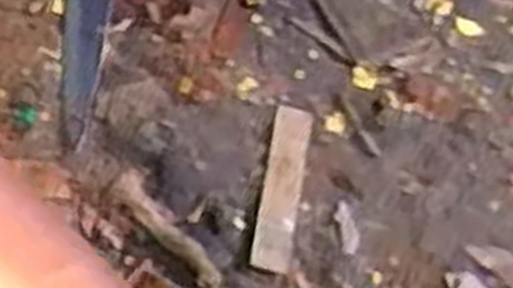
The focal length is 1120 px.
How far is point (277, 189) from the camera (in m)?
0.604
